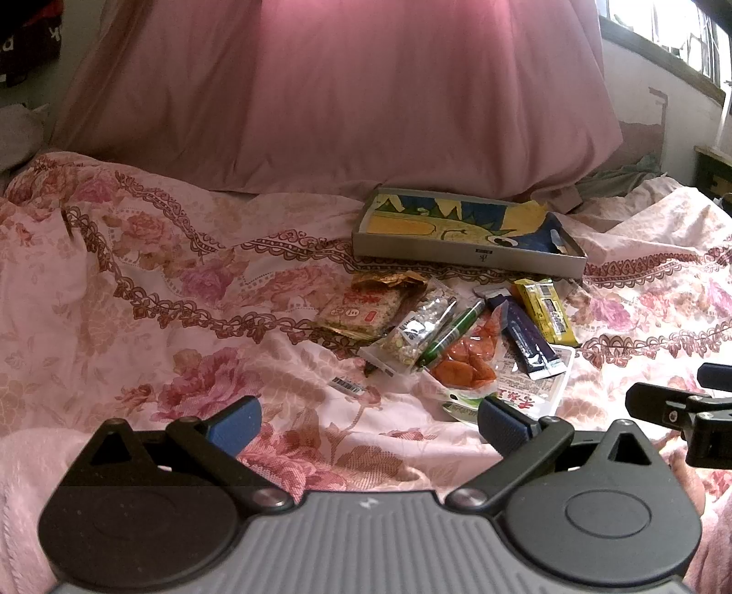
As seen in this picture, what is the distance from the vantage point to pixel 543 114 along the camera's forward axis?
21.56 inches

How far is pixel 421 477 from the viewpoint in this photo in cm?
22.4

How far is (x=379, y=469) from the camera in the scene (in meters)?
0.23

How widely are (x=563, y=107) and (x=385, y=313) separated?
607 mm

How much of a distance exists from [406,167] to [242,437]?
0.71 m

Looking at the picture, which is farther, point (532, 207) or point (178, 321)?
point (532, 207)

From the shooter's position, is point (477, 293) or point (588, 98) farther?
point (588, 98)

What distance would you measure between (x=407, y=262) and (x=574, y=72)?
58.9 centimetres

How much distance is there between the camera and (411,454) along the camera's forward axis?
9.08 inches

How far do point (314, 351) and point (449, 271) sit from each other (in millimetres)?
230

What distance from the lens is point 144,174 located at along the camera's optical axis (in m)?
0.50

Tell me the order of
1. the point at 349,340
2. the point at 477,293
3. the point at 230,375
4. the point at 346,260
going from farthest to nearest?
the point at 346,260 > the point at 477,293 > the point at 349,340 > the point at 230,375

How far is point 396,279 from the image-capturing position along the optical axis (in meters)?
0.41

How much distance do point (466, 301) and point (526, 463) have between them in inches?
13.79

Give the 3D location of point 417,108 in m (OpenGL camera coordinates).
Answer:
(0.106, 0.465, -0.649)

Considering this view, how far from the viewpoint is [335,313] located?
36.7 centimetres

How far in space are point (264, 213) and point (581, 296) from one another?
542 mm

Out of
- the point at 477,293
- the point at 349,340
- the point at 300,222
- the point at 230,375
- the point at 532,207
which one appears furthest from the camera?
the point at 532,207

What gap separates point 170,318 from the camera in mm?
380

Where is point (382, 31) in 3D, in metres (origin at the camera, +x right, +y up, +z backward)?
(0.027, 0.629, -0.551)

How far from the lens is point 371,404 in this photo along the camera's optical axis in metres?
0.29

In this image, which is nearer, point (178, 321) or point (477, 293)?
point (178, 321)

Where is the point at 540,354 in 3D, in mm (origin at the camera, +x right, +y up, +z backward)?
(180, -40, -326)
